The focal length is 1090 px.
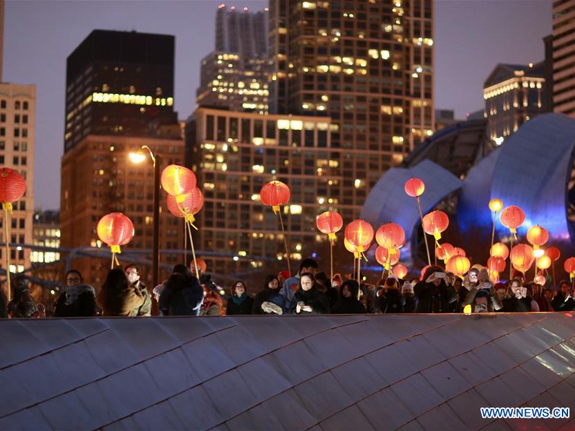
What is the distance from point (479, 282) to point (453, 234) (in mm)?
57501

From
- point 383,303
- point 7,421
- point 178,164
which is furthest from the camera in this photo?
point 178,164

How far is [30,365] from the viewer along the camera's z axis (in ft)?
32.5

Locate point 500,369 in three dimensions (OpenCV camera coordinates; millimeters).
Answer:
(2434, 1762, 12466)

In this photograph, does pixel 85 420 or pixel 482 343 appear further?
pixel 482 343

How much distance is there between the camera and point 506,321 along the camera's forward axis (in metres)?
13.2

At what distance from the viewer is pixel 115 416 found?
9.92m

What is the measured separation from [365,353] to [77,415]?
3.24 metres

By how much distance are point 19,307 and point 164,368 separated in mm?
2312

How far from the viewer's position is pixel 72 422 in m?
9.79

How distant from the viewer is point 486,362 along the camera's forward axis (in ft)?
40.7

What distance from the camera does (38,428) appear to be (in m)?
9.65

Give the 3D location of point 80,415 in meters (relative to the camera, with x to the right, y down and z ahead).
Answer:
(-1.88, 1.82, 9.84)

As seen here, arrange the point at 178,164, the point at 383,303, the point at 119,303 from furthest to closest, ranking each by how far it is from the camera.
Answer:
the point at 178,164
the point at 383,303
the point at 119,303

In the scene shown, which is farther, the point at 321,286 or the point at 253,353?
the point at 321,286

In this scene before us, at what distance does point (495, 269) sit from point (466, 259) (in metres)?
4.88

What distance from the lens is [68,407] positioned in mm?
9851

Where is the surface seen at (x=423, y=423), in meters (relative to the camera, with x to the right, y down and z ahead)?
(1.42, 2.17, 11.38)

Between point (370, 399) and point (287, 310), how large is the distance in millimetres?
2075

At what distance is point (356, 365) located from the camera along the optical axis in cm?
1140

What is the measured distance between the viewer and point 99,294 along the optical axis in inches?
459

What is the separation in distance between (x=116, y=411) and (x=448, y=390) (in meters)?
3.81

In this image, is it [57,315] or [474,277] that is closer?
[57,315]
